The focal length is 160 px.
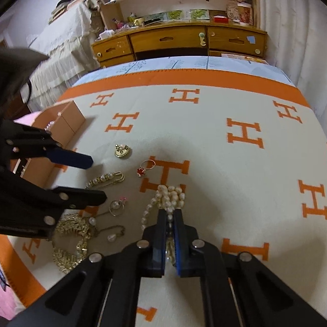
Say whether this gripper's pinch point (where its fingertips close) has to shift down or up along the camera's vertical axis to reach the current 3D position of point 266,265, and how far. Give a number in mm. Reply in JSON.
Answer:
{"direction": "down", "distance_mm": 42}

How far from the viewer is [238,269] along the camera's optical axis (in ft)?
0.184

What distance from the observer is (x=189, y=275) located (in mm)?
62

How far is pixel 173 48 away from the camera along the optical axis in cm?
76.9

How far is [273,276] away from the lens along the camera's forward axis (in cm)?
4.2

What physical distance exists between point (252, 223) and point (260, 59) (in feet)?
2.776

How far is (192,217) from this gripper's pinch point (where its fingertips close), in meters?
0.020

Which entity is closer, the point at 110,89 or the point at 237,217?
the point at 237,217

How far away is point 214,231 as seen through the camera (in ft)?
0.388

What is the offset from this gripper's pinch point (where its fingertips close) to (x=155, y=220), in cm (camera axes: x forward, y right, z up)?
(0.8, -1.4, -0.7)

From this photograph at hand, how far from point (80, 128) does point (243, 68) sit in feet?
1.231

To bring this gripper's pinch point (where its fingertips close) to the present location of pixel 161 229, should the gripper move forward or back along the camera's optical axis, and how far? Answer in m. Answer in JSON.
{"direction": "back", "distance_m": 0.035}

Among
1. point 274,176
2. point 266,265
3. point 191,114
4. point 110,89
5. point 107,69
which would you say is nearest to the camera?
point 266,265

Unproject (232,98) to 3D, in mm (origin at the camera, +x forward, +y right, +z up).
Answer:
(211, 108, 105)

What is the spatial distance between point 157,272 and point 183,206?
78 millimetres

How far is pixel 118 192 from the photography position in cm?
15.8

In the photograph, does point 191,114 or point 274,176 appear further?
point 191,114

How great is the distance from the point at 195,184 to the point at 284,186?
0.323 ft

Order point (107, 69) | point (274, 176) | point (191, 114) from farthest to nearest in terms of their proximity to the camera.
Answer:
point (107, 69), point (191, 114), point (274, 176)

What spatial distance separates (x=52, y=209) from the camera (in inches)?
3.54

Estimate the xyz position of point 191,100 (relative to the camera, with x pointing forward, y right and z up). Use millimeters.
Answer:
(222, 43, 98)

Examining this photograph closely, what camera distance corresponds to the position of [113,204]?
0.151 meters

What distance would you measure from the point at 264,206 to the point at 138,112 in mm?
212

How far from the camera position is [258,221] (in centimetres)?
11.3

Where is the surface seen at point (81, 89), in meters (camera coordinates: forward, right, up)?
(0.366, -0.239, 0.217)

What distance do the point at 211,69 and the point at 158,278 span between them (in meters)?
0.371

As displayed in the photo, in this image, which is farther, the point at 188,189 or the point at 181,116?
the point at 181,116
